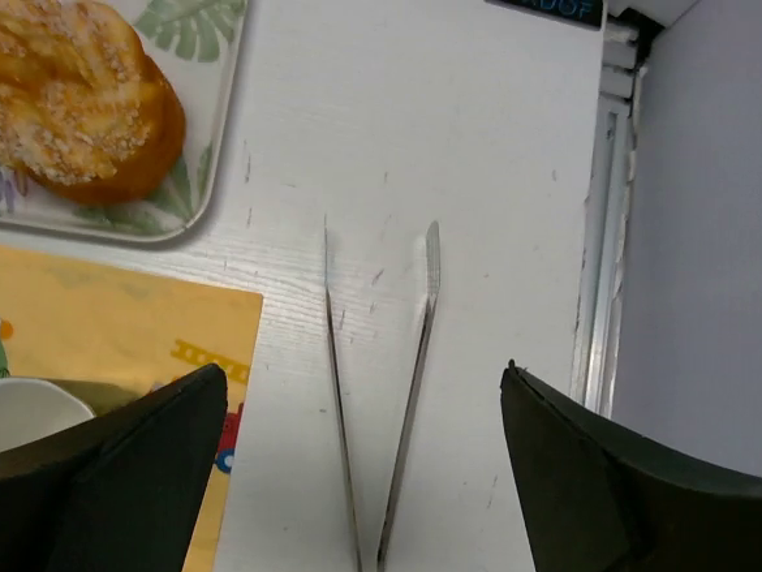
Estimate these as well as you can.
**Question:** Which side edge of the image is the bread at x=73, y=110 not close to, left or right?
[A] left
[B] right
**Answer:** B

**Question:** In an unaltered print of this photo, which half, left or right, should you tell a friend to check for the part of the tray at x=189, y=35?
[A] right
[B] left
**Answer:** B

